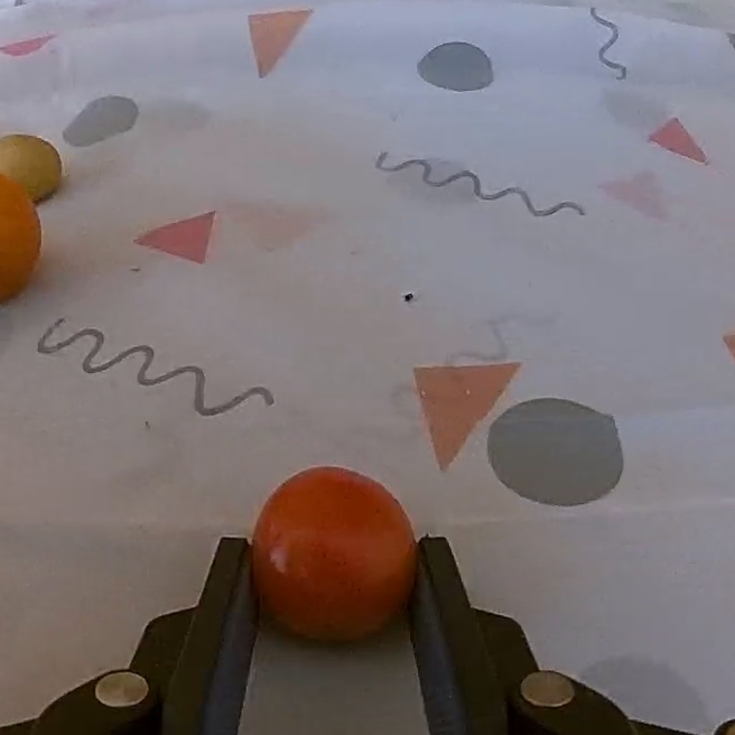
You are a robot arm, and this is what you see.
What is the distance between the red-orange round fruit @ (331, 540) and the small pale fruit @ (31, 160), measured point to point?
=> It's about 16.6 cm.
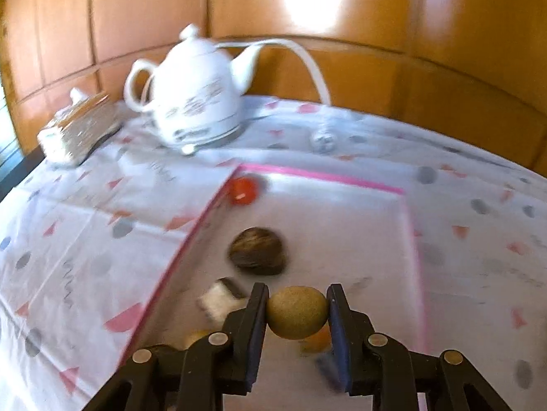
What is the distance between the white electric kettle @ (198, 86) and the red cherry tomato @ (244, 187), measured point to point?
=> It's about 17.5 cm.
